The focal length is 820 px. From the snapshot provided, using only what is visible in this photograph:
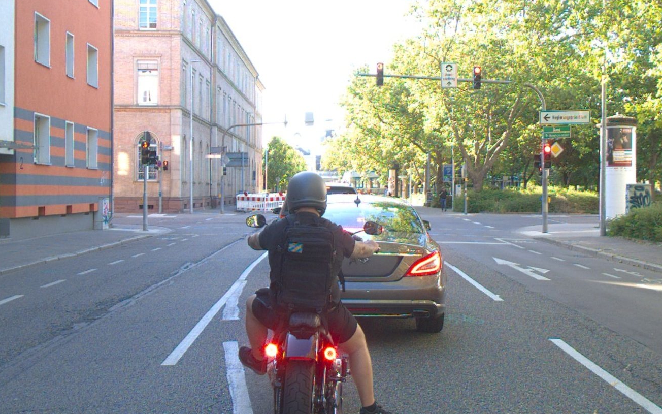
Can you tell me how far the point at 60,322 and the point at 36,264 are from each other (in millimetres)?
7761

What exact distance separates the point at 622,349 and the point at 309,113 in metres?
44.6

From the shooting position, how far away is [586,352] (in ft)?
25.9

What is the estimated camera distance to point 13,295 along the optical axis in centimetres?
1228

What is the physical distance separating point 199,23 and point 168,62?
24.5 ft

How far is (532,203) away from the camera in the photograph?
171ft

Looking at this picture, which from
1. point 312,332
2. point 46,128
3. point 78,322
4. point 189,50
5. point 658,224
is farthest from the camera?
point 189,50

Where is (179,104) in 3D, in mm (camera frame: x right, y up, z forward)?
(-8902, 5757, 48217)

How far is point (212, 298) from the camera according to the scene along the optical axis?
1164 cm

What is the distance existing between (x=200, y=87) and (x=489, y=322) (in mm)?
49150

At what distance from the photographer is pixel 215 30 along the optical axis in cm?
6047

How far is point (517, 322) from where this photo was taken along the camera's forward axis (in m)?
9.49

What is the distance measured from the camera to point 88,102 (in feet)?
93.0

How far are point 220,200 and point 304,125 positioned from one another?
13.2 meters

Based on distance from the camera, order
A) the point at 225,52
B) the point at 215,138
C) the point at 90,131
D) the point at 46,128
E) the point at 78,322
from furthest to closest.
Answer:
1. the point at 225,52
2. the point at 215,138
3. the point at 90,131
4. the point at 46,128
5. the point at 78,322

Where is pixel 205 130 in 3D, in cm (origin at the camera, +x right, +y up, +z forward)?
(-885, 515, 5786)

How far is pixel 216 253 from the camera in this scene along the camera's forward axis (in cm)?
2008

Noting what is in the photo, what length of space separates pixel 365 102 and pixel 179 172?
31284 millimetres

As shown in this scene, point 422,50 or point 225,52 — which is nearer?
point 422,50

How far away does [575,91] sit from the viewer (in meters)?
49.7

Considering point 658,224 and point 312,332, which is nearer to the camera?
point 312,332

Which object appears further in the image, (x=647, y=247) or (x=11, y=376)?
(x=647, y=247)

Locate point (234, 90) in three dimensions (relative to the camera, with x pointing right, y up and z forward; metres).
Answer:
(-8.45, 9.73, 71.91)
